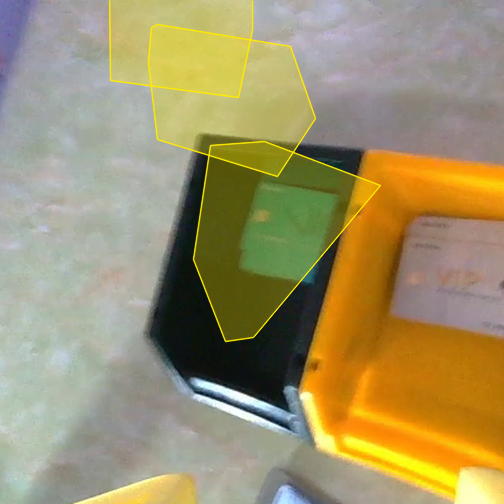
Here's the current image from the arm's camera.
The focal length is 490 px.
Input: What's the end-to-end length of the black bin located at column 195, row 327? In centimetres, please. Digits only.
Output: 18.0
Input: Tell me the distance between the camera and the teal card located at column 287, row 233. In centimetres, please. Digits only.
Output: 36.3
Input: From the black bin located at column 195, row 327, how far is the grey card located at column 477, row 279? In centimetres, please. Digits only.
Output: 19.8
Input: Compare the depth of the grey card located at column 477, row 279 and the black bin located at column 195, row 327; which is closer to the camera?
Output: grey card
